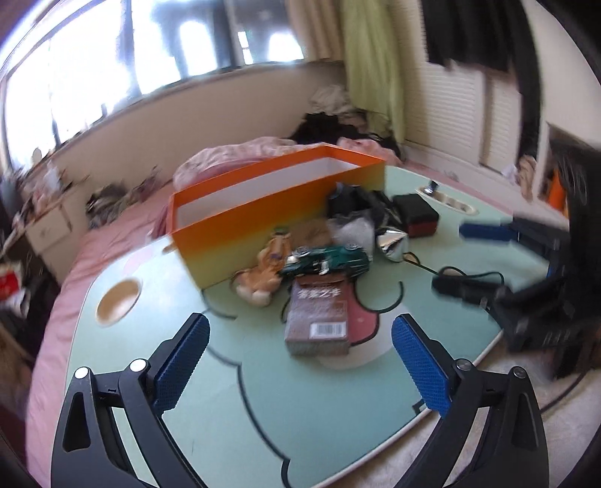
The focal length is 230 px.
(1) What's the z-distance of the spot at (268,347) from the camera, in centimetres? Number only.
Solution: 14.9
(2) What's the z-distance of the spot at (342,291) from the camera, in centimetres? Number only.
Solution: 15.4
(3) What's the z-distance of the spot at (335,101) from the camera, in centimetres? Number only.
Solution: 122.7
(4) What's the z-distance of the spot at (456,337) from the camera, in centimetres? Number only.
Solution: 12.4
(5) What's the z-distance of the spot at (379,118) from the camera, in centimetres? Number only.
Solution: 107.8
